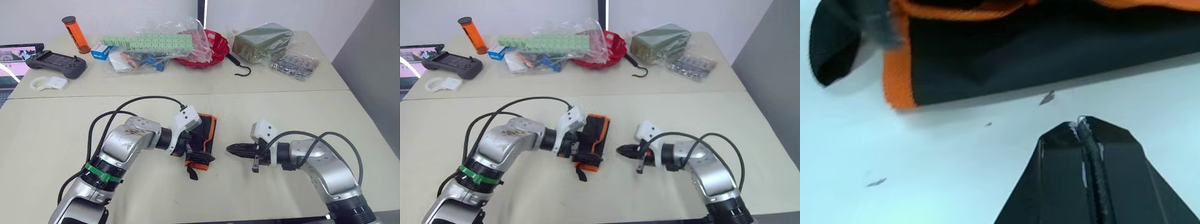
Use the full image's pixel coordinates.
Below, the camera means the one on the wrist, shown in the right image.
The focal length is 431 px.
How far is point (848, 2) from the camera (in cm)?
9.7
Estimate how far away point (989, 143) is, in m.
0.142
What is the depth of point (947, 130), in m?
0.146
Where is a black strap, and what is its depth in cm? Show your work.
Pixel: (834, 46)
Endpoints: (810, 39), (859, 45)
Size in the image = √((859 − 810)² + (45 − 39)²) = 49 px
Real size ≈ 1.8 cm
Depth = focal length × real size / size in the image = 431 × 1.8 / 49 = 15.8 cm
